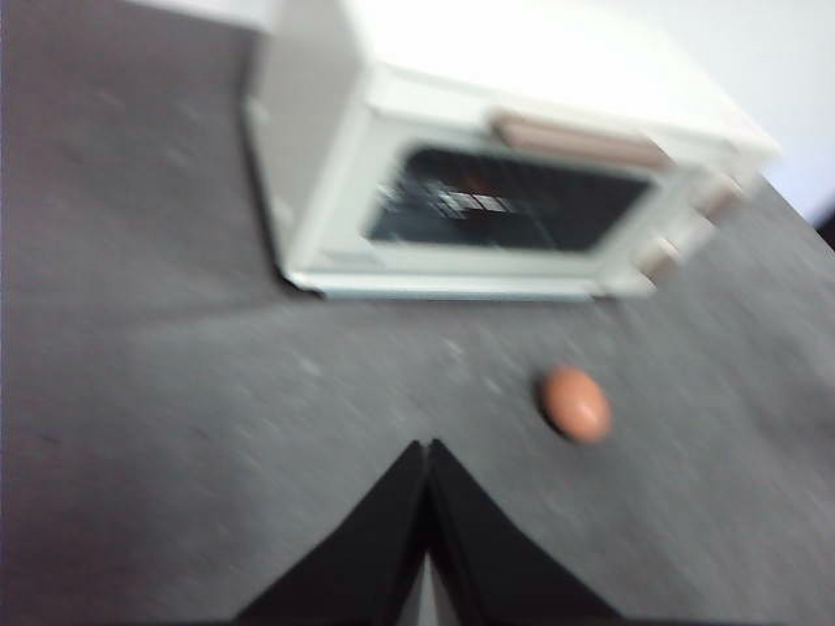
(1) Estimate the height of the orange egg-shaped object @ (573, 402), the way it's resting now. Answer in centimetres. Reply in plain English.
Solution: I'd say 2.7 cm.
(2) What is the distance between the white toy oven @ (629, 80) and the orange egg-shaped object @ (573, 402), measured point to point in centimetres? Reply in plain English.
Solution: Close to 24.0 cm.
